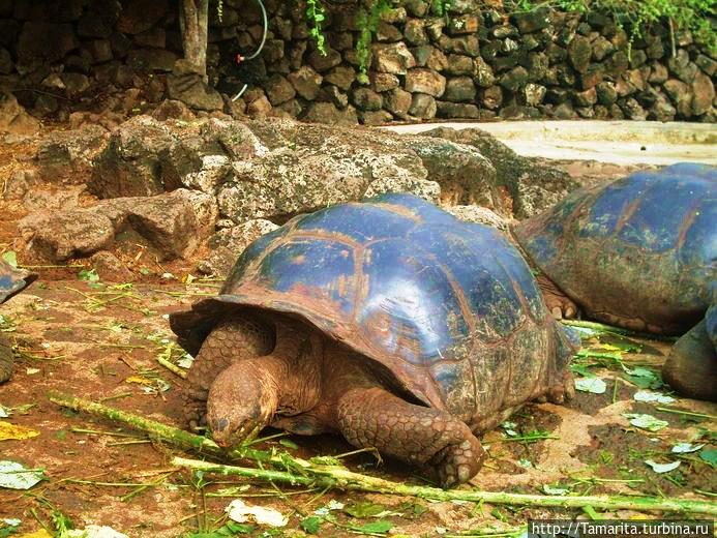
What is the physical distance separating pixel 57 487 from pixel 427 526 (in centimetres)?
97

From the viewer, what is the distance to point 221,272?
5250mm

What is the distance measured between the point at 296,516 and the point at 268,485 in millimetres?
176

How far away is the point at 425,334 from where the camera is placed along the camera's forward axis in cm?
286

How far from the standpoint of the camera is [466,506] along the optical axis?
264 centimetres

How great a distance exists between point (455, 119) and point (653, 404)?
880 centimetres

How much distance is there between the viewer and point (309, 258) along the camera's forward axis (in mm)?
2955

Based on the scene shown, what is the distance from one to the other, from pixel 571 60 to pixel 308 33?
4194 mm

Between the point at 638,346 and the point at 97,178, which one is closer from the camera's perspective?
the point at 638,346

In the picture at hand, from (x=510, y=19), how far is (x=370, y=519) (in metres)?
11.0

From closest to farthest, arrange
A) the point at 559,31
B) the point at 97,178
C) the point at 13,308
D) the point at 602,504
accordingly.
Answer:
the point at 602,504 → the point at 13,308 → the point at 97,178 → the point at 559,31

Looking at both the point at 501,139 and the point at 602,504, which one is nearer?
the point at 602,504

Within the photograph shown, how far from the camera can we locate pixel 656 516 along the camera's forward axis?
8.54ft

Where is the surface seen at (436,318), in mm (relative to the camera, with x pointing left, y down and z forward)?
(-228, 144, 2898)

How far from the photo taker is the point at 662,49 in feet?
45.6

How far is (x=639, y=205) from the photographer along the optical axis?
15.1ft

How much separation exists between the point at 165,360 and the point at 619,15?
36.7 ft

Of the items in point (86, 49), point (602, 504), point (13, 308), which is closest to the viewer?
point (602, 504)

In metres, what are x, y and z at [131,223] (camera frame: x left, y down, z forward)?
(1.23, -0.24, 5.34)

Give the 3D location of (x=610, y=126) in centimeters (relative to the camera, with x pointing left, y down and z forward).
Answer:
(-314, -177, 1226)

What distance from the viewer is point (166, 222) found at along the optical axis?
525cm

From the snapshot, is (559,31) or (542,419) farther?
(559,31)

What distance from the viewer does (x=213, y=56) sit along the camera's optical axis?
9.92 meters
